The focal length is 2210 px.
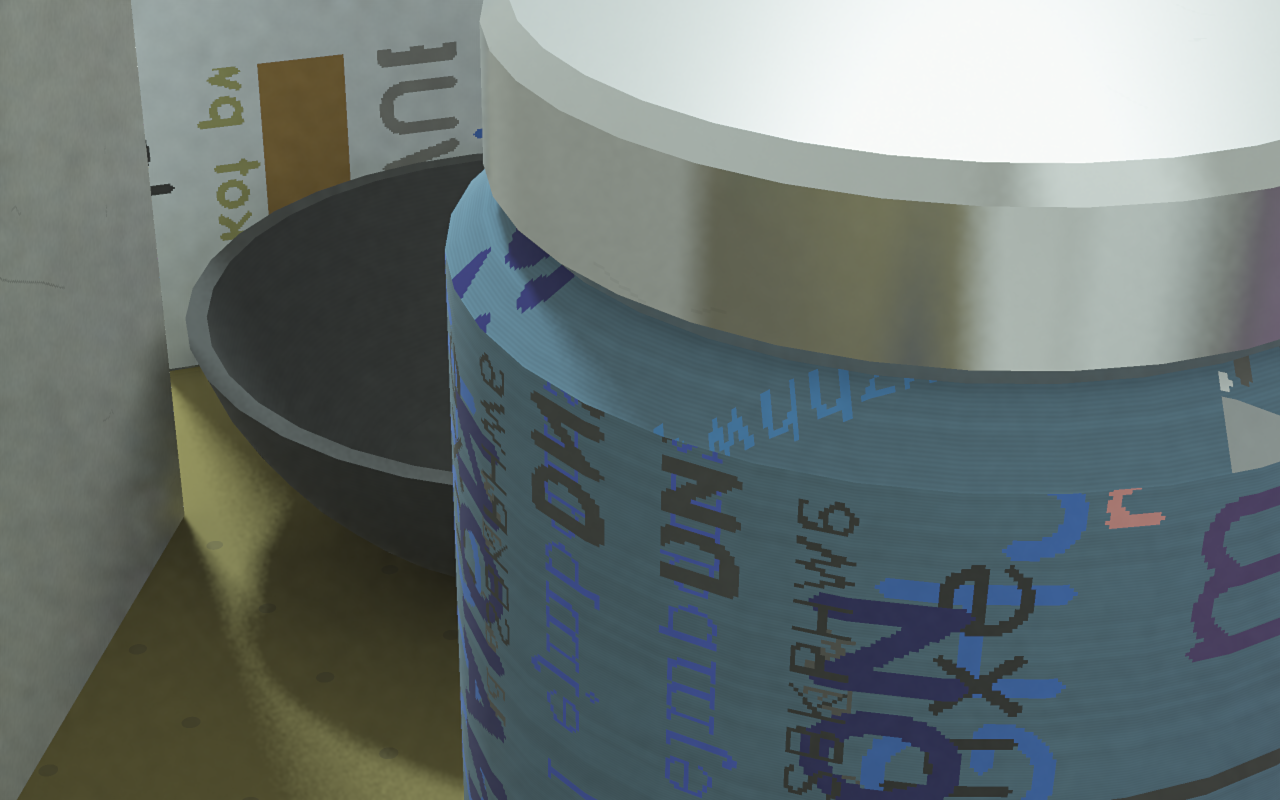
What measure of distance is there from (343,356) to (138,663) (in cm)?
6.8

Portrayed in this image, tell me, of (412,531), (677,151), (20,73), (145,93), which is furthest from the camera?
(145,93)

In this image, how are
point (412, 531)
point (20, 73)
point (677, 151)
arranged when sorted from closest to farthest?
point (677, 151) → point (20, 73) → point (412, 531)

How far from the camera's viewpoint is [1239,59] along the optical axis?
0.484ft

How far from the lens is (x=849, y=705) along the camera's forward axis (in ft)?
0.480

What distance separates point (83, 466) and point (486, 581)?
0.139m

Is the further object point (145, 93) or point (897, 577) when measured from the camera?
point (145, 93)

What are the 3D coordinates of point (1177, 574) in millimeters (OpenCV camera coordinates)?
(34, 11, 142)

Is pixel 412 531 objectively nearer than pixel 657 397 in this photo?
No

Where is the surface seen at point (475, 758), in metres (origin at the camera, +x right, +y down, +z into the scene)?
(-0.013, 0.029, 0.180)

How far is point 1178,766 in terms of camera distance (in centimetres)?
15.1

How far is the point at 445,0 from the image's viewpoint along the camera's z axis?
1.183 feet

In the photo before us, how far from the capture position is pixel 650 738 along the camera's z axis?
15.5 centimetres

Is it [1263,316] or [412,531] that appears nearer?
[1263,316]

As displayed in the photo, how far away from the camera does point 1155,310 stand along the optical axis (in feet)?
0.444

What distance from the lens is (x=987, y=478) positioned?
0.137 meters

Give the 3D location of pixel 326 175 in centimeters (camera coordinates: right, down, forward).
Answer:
(-5.2, -3.7, 36.8)

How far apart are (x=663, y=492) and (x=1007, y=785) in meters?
0.031

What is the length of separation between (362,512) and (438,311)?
79 millimetres

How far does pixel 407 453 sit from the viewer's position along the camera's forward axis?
34.4cm

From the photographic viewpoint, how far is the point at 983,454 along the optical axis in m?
0.138

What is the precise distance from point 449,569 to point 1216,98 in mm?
175
